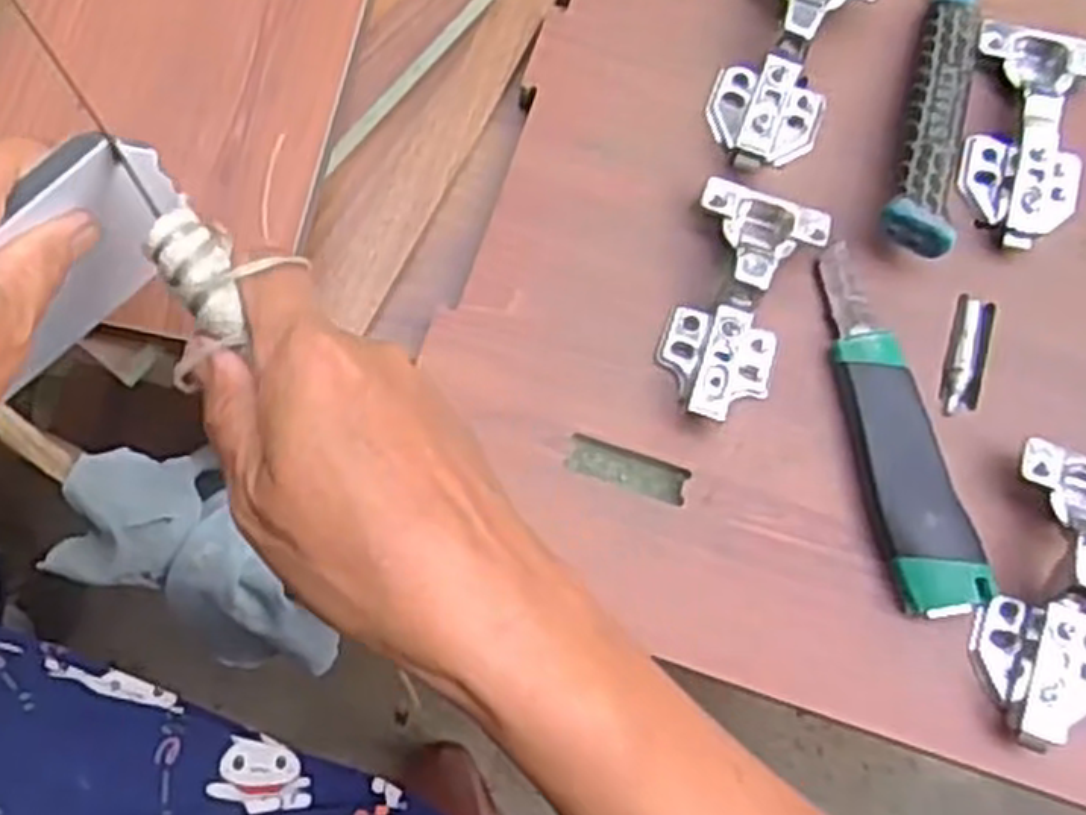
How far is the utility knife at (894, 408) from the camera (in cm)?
47.7
